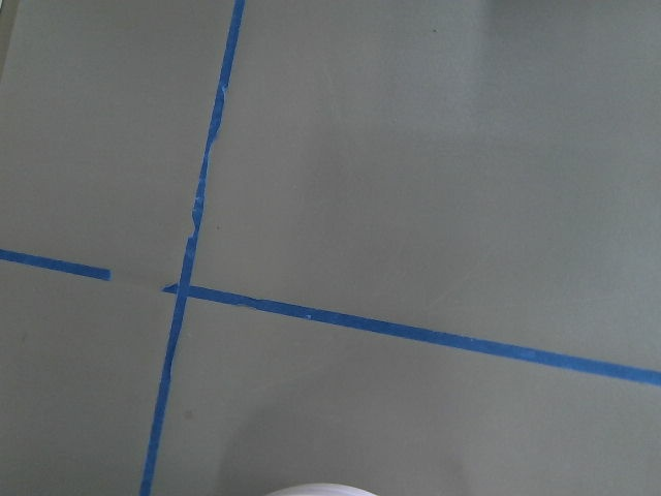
Prompt: How far off is the spot at pixel (565,376) from whoever took this picture? Answer in a sentence.
Response: Along the camera's viewing axis, the spot at pixel (565,376) is 13.7 inches out.

Prompt: How far off is the spot at pixel (307,444) from whoever took this picture? Answer in a sentence.
Response: Along the camera's viewing axis, the spot at pixel (307,444) is 14.9 inches out.

Prompt: How far off is the spot at pixel (350,236) from whoever took this picture? Answer in a sentence.
Response: Along the camera's viewing axis, the spot at pixel (350,236) is 15.2 inches out.

Prompt: How far off is the spot at pixel (439,137) from whoever took this picture? Answer in a sentence.
Response: Along the camera's viewing axis, the spot at pixel (439,137) is 14.9 inches out.

Prompt: How far off is the spot at pixel (272,453) from whoever took this picture? Answer in a sentence.
Response: Along the camera's viewing axis, the spot at pixel (272,453) is 15.1 inches out.

